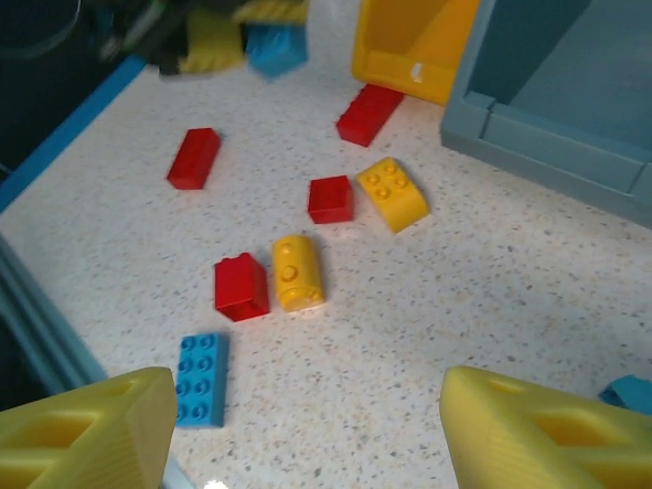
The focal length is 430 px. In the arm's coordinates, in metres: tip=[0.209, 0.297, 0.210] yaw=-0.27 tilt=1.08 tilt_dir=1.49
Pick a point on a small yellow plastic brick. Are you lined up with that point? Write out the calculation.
Small yellow plastic brick: pixel (388, 185)
Spot straight below the gripper: (423, 468)
Error right in the image ≈ 0.006 m, ignoring height (the point only appears left of the landing spot because of the viewpoint)
Error up in the image ≈ 0.188 m
Image right, in the arm's axes = (cos(yaw), sin(yaw)) = (cos(-0.27), sin(-0.27)) = (0.964, -0.267)
Image up, in the arm's axes = (-sin(yaw), cos(yaw)) = (0.267, 0.964)
Move = error right × image right + error up × image up = 0.006 × (0.964, -0.267) + 0.188 × (0.267, 0.964) = (0.056, 0.180) m
New position = tip + move = (0.209, 0.297) + (0.056, 0.180) = (0.265, 0.477) m
Distance to move = √(0.056² + 0.180²) = 0.189 m
Lined up (within 0.02 m)? 0.189 ≥ 0.02, so no
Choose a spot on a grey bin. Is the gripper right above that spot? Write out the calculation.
Grey bin: pixel (549, 105)
Spot straight below the gripper: (423, 468)
Error right in the image ≈ 0.136 m
Error up in the image ≈ 0.242 m
Image right, in the arm's axes = (cos(yaw), sin(yaw)) = (cos(-0.27), sin(-0.27)) = (0.964, -0.267)
Image up, in the arm's axes = (-sin(yaw), cos(yaw)) = (0.267, 0.964)
Move = error right × image right + error up × image up = 0.136 × (0.964, -0.267) + 0.242 × (0.267, 0.964) = (0.196, 0.197) m
New position = tip + move = (0.209, 0.297) + (0.196, 0.197) = (0.405, 0.494) m
Distance to move = √(0.196² + 0.197²) = 0.278 m
Lined up (within 0.02 m)? 0.278 ≥ 0.02, so no
